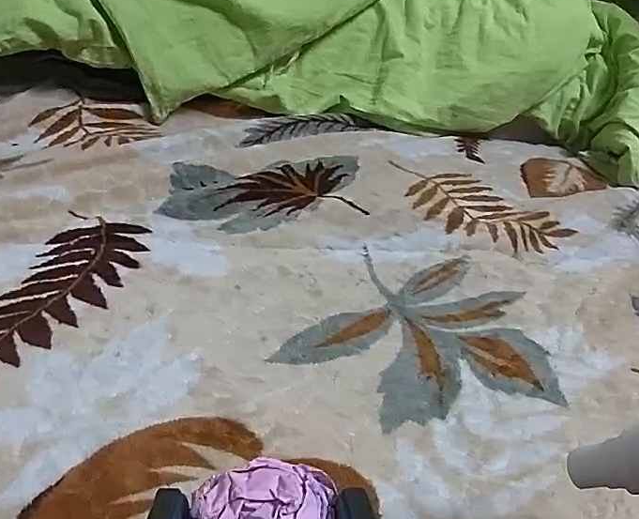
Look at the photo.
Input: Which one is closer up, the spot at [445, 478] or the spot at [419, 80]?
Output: the spot at [445, 478]
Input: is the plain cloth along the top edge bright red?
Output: no, it's light green
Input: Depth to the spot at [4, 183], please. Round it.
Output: 37cm
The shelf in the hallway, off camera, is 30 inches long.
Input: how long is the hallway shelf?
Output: 30 inches
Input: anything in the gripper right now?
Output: Yes, a crumpled pinkish-purple thing sits between the two dark fingers.
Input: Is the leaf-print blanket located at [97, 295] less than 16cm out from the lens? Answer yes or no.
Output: no
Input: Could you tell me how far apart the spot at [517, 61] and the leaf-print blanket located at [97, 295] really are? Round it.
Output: 55cm
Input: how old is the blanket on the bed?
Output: can't tell from a photo
